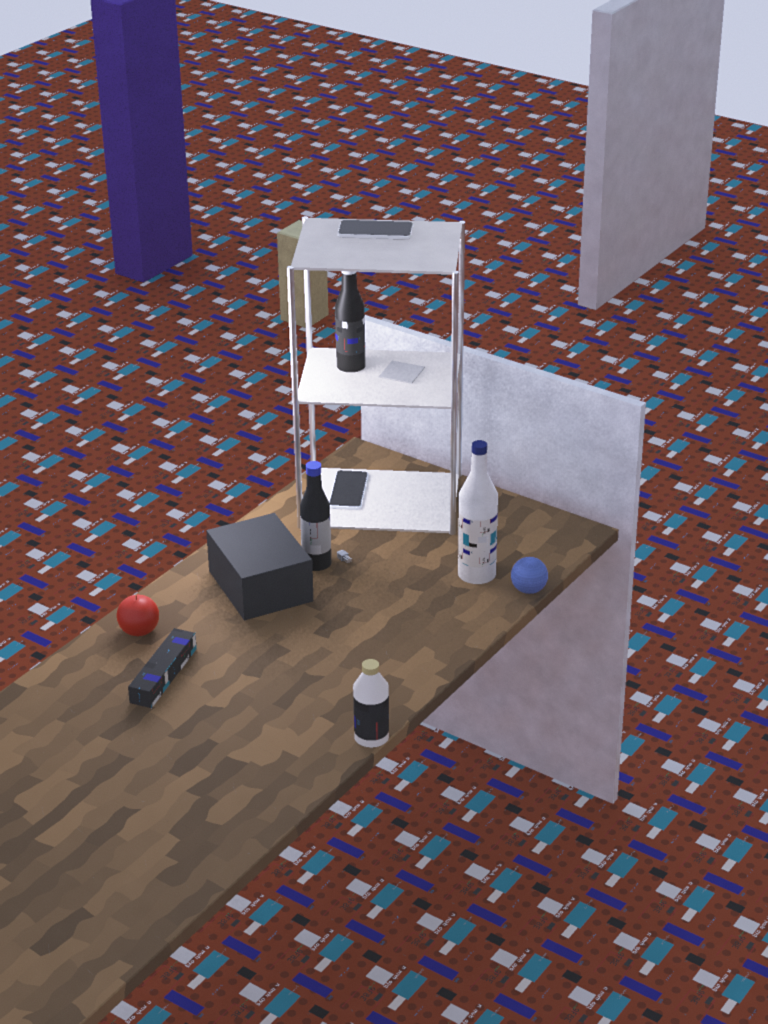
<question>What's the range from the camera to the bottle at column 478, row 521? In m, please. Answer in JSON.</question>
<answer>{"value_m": 3.81}</answer>
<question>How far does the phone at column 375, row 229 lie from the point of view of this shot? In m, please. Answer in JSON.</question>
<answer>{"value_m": 3.87}</answer>
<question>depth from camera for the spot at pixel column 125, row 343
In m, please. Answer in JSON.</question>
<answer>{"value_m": 6.42}</answer>
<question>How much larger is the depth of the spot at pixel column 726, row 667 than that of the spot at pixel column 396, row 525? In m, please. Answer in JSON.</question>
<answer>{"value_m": 0.86}</answer>
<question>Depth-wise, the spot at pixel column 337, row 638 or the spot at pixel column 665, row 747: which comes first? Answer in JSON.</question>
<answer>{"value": "spot at pixel column 337, row 638"}</answer>
